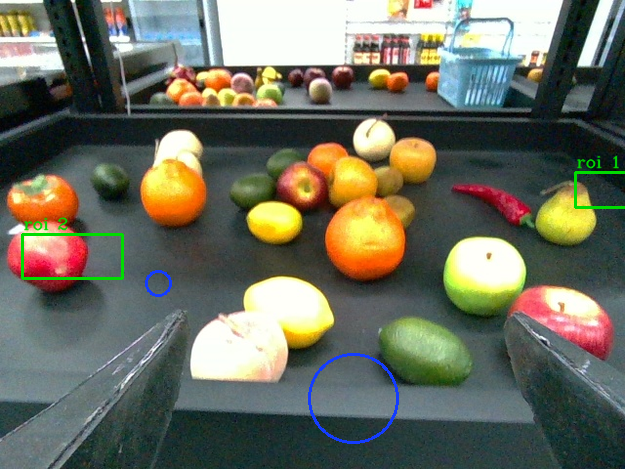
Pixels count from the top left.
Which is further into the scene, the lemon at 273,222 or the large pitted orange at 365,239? The lemon is deeper.
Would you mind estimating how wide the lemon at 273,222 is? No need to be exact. 3 inches wide.
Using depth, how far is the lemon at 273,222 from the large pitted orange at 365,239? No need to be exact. roughly 6 inches
